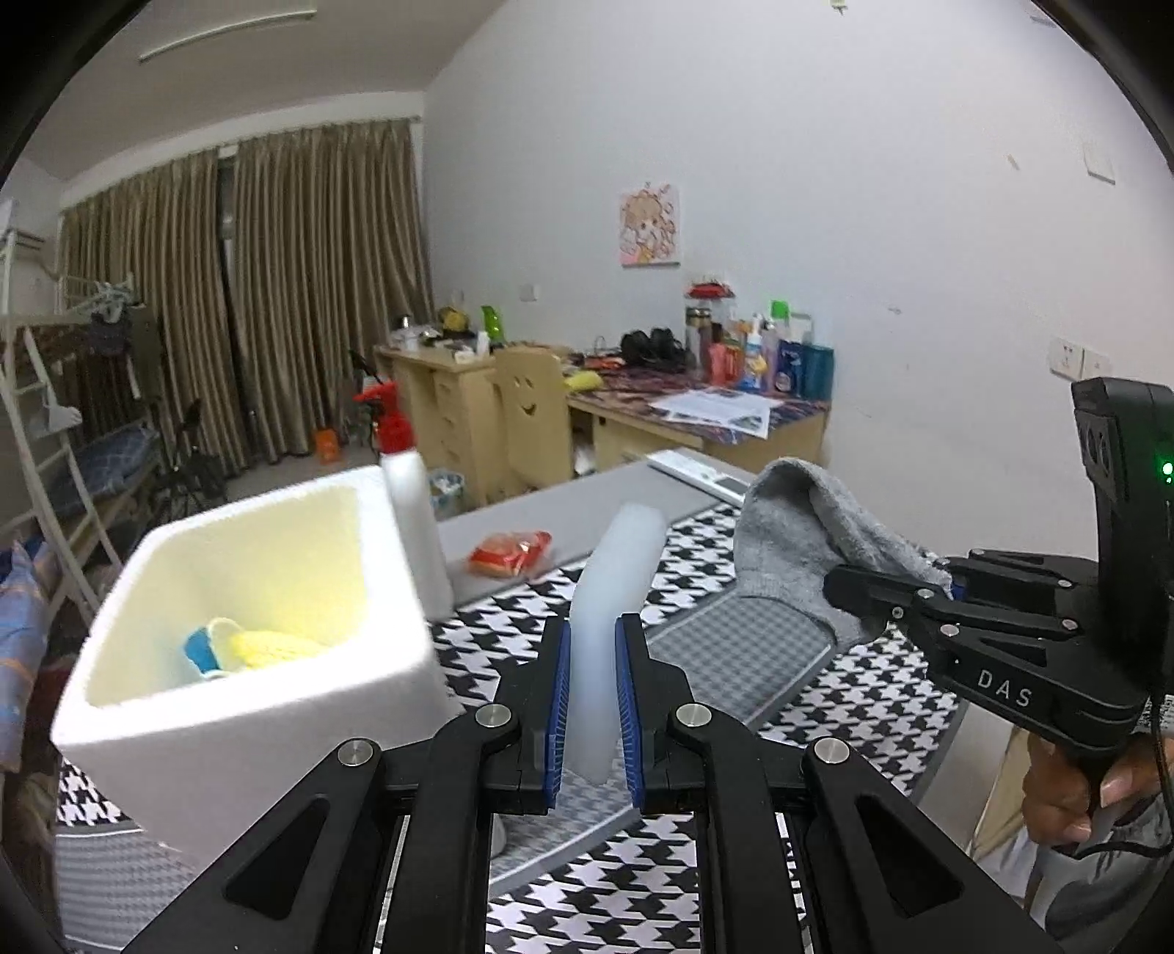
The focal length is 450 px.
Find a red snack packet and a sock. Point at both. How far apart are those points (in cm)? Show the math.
Red snack packet: at (509, 551), depth ~ 42.8 cm
Sock: at (799, 535), depth ~ 17.6 cm
Gap across the image ~ 16.8 cm
Depth gap = 42.8 - 17.6 = 25.2 cm
Straight-line distance = sqrt(gap across the image**2 + depth gap**2) = sqrt(16.8**2 + 25.2**2) = 30.3 cm
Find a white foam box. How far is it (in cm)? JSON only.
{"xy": [263, 740], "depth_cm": 9.7}
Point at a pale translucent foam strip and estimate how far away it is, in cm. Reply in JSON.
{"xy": [613, 587], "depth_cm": 13.3}
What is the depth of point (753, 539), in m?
0.184
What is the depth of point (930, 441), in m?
0.902
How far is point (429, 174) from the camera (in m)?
2.738
